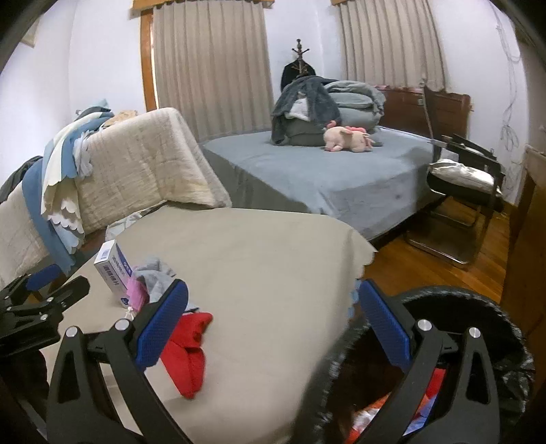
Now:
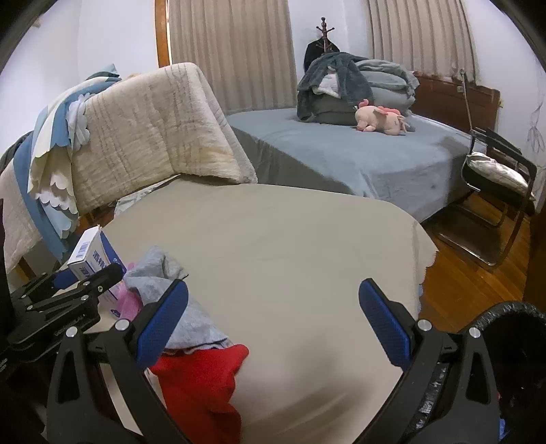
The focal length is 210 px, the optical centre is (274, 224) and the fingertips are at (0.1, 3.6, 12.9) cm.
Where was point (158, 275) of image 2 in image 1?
[156, 270]
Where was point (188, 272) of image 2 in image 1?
[175, 272]
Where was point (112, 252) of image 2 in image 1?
[123, 258]
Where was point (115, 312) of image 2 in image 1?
[124, 300]
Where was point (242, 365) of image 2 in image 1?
[208, 325]
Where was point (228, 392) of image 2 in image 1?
[197, 339]
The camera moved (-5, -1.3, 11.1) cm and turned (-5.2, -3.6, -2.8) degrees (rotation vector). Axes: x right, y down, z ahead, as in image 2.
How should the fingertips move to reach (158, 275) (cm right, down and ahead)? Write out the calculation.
Match in image 1: (156, 270)
Lens distortion: too large to triangulate
Depth ~ 18.4 cm
Right of the camera ~ -11.7 cm
Down from the camera ~ 5.2 cm
Offset = (right, down, depth) - fingertips = (-11.7, 5.2, 18.4) - (0.1, 3.6, 12.9) = (-11.8, 1.6, 5.5) cm
Would closing now pinch that exact spot? no
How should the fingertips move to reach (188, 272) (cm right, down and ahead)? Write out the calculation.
Match in image 1: (175, 272)
Lens distortion: too large to triangulate
Depth ~ 24.6 cm
Right of the camera ~ -10.9 cm
Down from the camera ~ 6.1 cm
Offset = (right, down, depth) - fingertips = (-10.9, 6.1, 24.6) - (0.1, 3.6, 12.9) = (-11.0, 2.5, 11.7) cm
Would closing now pinch that exact spot? no
